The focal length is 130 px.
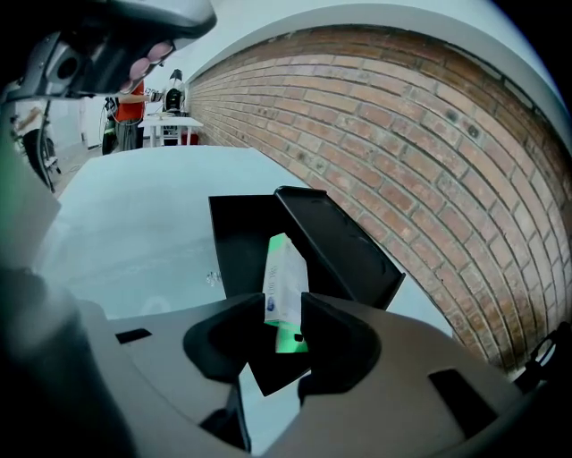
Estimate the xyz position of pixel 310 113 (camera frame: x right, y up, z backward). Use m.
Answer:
(0.100, 0.438, -0.423)

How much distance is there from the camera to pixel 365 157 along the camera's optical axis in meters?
0.348

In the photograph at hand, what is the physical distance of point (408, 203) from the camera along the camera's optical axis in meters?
0.296

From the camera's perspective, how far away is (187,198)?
251 mm

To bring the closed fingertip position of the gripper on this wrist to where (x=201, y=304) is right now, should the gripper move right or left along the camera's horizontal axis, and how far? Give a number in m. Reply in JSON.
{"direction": "left", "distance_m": 0.091}

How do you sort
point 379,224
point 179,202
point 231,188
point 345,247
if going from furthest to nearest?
1. point 379,224
2. point 231,188
3. point 179,202
4. point 345,247

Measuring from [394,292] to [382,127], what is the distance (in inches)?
16.71

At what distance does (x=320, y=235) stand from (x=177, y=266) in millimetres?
206

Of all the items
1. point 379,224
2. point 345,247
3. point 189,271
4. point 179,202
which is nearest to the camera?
point 189,271

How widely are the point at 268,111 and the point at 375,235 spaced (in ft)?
2.428

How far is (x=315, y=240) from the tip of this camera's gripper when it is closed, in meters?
0.097

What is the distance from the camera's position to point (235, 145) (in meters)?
0.833

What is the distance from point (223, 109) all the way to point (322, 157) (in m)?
1.062

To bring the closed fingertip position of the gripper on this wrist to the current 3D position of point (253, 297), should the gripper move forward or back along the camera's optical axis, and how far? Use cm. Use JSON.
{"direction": "back", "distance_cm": 1.9}

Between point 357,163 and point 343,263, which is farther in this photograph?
point 357,163

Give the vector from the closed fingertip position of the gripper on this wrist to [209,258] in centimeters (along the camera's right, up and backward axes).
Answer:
(-10.1, 0.7, -7.2)

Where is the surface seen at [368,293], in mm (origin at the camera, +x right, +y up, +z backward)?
(103, -81, -140)

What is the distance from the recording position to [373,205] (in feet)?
1.218

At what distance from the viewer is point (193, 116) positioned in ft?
5.268

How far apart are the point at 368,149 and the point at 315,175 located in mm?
210

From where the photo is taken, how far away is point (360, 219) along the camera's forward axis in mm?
411

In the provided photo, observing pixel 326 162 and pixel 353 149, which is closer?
pixel 353 149

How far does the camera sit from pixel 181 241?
18.0 centimetres

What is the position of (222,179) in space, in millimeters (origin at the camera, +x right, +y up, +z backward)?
(-174, 136, -352)

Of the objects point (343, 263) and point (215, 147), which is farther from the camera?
point (215, 147)

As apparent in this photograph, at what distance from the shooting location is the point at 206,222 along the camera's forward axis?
22.4 cm

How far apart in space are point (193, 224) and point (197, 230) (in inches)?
0.68
